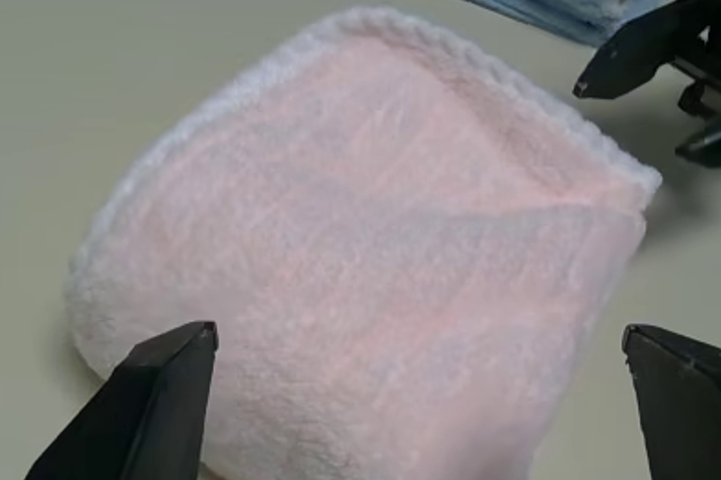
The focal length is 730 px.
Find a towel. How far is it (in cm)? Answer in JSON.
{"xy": [401, 232], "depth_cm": 21.1}
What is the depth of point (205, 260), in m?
0.196
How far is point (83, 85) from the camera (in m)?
0.333
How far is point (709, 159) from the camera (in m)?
0.268
